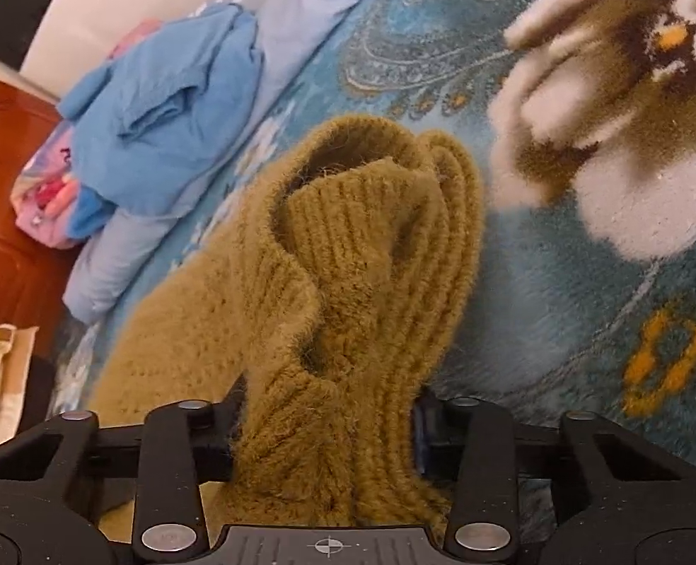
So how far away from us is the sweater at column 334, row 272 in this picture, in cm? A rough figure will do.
11 cm

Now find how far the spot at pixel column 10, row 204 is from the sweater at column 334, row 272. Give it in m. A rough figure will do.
1.47 m

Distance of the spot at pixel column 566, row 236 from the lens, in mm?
144 mm

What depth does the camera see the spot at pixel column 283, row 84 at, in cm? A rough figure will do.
46 cm

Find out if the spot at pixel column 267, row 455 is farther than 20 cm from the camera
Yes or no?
no

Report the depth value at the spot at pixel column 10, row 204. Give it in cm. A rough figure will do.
123 cm

